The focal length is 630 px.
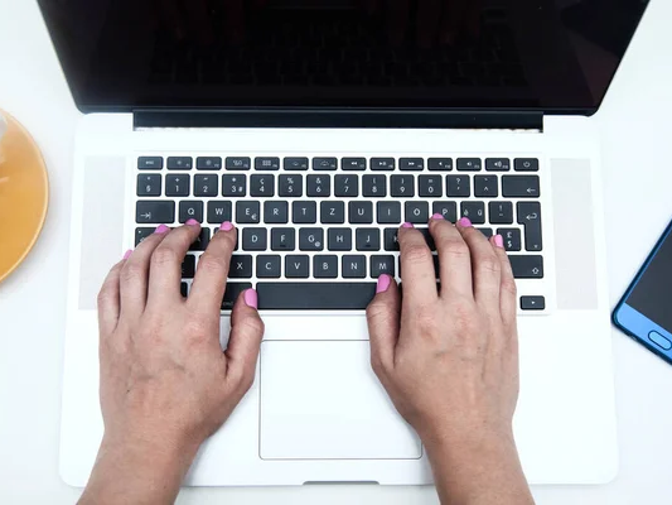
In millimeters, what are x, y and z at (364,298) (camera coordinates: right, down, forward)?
(28, 45, 614)

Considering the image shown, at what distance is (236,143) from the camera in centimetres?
64

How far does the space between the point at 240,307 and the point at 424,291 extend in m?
0.18

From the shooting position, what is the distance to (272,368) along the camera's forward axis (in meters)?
0.61

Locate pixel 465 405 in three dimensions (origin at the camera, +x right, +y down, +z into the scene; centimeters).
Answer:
(12, 14, 60)

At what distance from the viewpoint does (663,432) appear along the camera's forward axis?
0.66m

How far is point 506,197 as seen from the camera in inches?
25.1

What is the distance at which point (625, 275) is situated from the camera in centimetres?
67

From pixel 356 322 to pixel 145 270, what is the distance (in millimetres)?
210

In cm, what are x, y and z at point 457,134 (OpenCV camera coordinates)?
(12, -12, 65)

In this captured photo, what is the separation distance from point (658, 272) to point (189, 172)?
50cm

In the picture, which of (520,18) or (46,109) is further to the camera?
(46,109)

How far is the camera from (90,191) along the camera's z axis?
2.04 ft

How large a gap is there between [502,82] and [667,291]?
0.28 metres

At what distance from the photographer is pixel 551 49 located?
1.92ft

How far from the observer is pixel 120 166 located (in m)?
0.63

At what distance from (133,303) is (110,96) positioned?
0.67ft

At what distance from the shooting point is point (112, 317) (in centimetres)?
60

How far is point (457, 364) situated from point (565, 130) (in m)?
0.27
